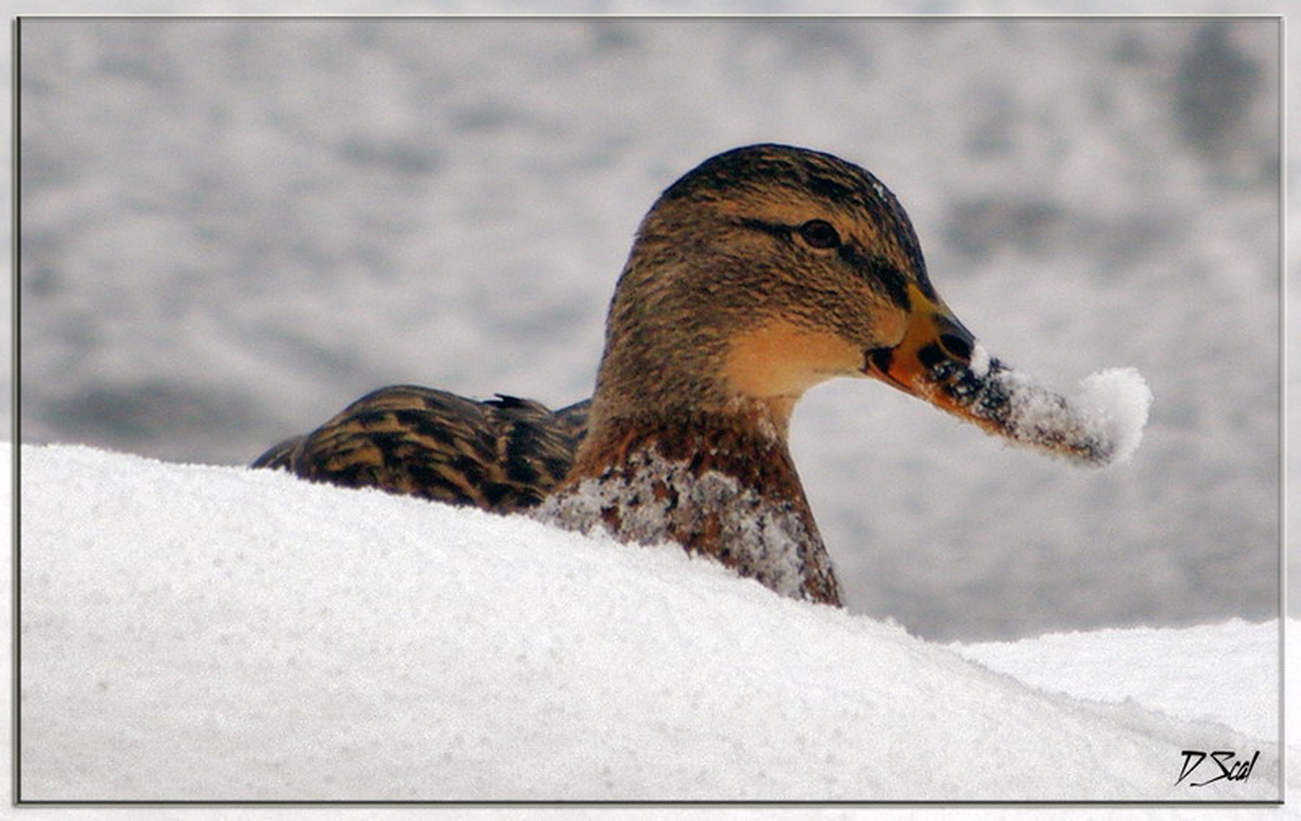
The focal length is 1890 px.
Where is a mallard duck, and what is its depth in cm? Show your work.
Position in the image: (706, 379)
Edges: (257, 464), (940, 301)
Size in the image = √((940 − 257)² + (464 − 301)²) = 702 px
Physical size ≈ 16.5 cm
Depth = focal length × physical size ÷ size in the image = 1890 × 16.5 ÷ 702 = 44.4 cm
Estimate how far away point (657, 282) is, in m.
0.456
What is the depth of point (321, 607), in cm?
31.8
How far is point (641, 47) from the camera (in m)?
0.430
